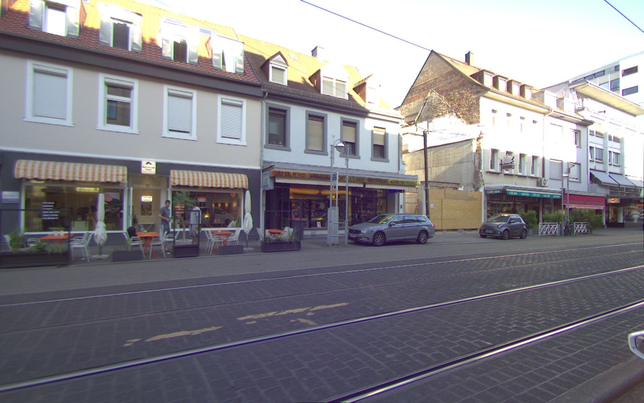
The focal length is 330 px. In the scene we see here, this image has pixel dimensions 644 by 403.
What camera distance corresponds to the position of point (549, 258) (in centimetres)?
1002

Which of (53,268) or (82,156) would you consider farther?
(82,156)

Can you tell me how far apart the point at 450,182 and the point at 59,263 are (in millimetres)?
22456

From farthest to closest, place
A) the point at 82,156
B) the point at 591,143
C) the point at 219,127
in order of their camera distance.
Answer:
the point at 591,143 > the point at 219,127 > the point at 82,156

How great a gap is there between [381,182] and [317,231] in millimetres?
4491

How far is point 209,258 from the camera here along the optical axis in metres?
9.98

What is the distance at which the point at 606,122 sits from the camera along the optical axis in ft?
125

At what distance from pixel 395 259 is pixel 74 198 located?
17.0 metres

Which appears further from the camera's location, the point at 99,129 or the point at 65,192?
the point at 65,192

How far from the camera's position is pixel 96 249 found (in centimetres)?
1141

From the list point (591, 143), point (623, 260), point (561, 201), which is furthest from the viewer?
point (591, 143)

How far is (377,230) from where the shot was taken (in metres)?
15.1

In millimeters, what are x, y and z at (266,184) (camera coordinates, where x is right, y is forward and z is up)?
(-2860, 16158, 915)

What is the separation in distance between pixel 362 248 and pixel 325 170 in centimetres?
517

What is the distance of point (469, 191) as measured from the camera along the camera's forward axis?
81.8 feet

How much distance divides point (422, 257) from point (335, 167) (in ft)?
26.6

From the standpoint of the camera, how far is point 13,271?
768cm

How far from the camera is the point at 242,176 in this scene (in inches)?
619

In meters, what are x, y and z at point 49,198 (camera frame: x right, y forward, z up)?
(-12.63, 15.18, 0.23)

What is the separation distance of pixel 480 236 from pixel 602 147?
93.9 feet

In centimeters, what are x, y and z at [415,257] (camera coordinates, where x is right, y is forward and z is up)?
(277, 1005, -155)

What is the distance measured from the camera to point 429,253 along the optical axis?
11.4m

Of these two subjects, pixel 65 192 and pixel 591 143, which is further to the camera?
pixel 591 143
